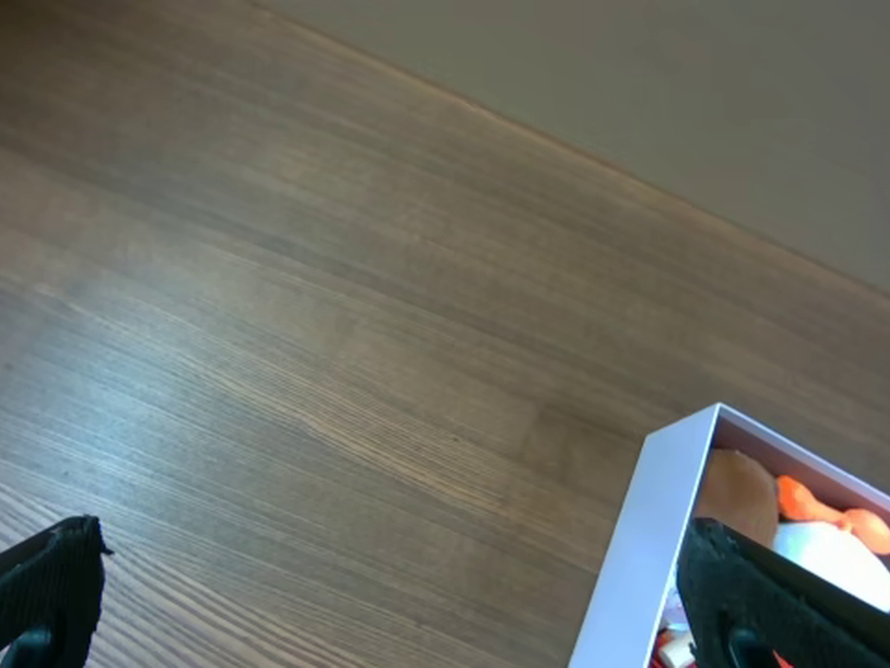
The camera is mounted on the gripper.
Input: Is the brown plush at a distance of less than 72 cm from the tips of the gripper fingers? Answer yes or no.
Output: Yes
